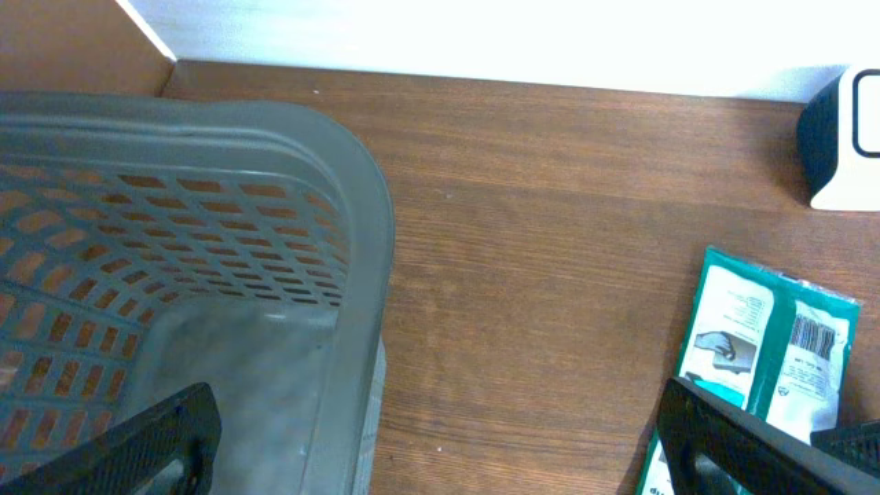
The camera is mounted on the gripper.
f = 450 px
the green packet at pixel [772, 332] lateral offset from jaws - right: 12 inches
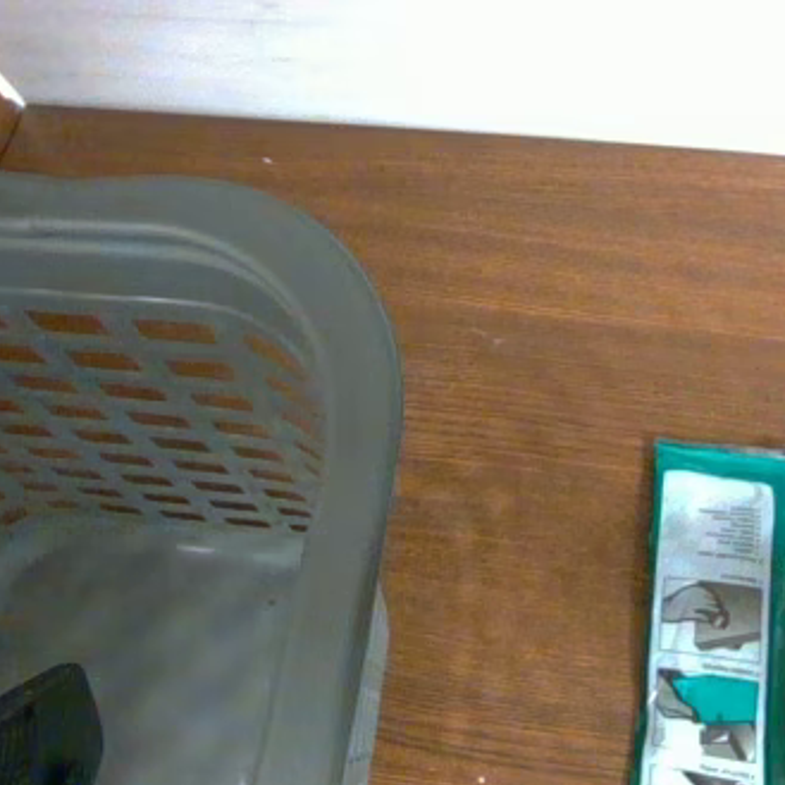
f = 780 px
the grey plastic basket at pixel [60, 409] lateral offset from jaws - left: 7 inches
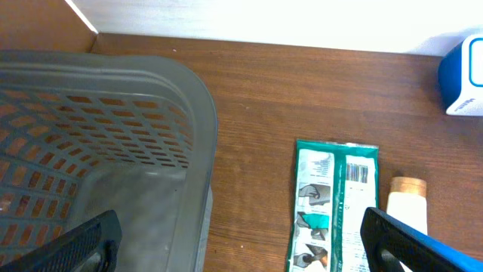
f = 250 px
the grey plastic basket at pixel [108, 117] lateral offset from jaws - left: 6 inches
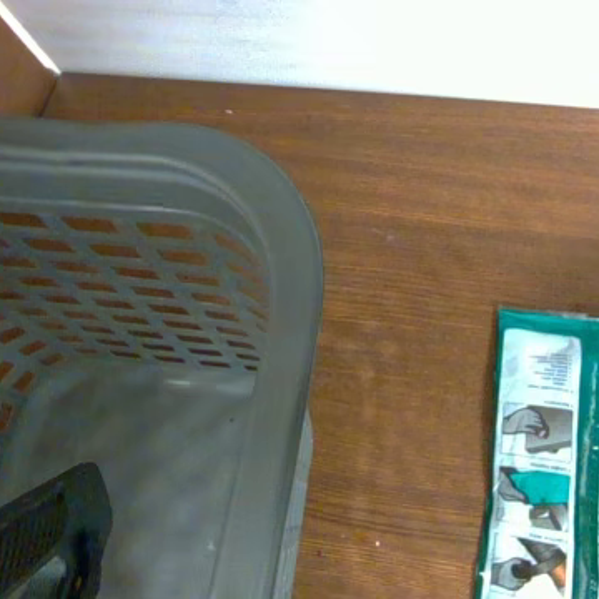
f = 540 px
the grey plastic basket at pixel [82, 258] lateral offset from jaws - left: 6 inches
